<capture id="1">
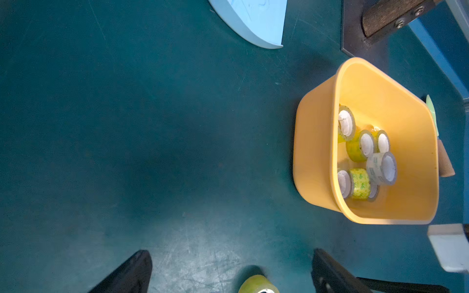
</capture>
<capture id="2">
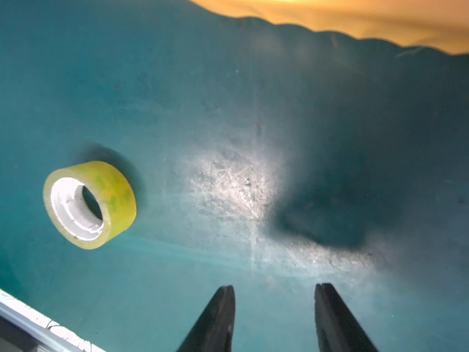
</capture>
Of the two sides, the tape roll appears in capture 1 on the right.
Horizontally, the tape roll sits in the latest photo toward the left.
